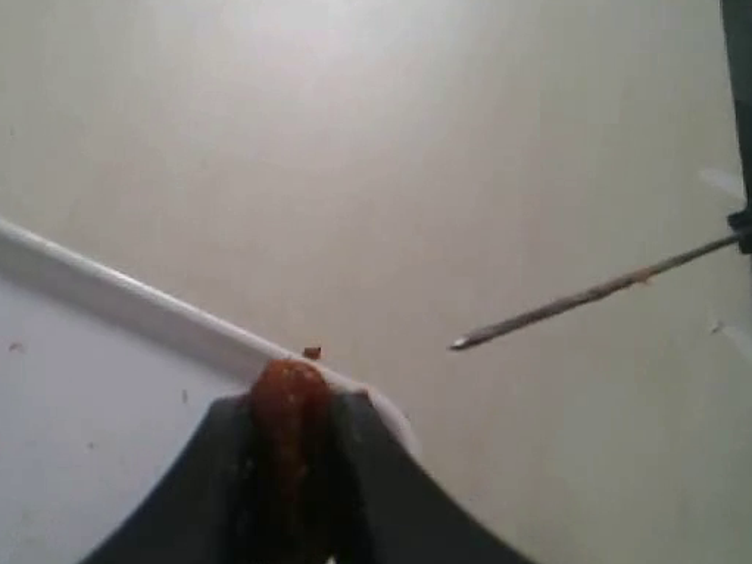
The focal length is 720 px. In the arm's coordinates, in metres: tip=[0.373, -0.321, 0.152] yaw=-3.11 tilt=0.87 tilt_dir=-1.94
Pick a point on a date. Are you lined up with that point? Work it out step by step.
Date: at (292, 451)
Where the gripper would land, going straight down: (288, 449)
Error right in the image ≈ -0.004 m
Error up in the image ≈ -0.002 m
Image right, in the arm's axes = (cos(yaw), sin(yaw)) = (cos(-3.11), sin(-3.11)) = (-1.000, -0.032)
Image up, in the arm's axes = (-sin(yaw), cos(yaw)) = (0.032, -1.000)
Move = error right · image right + error up · image up = -0.004 · (-1.000, -0.032) + (-0.002) · (0.032, -1.000) = (0.004, 0.002) m
New position = tip + move = (0.373, -0.321) + (0.004, 0.002) = (0.377, -0.319) m
Distance to move = √(0.004² + 0.002²) = 0.004 m
Lined up (within 0.02 m)? 0.004 < 0.02, so yes
